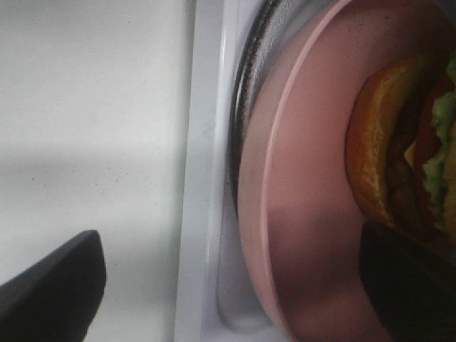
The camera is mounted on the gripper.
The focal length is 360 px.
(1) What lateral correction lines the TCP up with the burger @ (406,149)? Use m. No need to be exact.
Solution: right 0.09 metres
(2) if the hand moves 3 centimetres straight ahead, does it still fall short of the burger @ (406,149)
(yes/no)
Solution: yes
